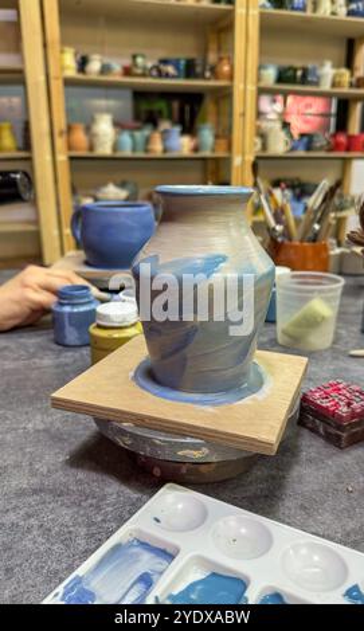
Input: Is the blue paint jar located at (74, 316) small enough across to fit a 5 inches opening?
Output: Yes
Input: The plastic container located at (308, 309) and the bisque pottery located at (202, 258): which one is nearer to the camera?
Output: The bisque pottery
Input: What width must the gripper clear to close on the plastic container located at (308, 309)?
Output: 3.7 inches
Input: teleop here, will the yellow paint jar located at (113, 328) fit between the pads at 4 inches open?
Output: Yes
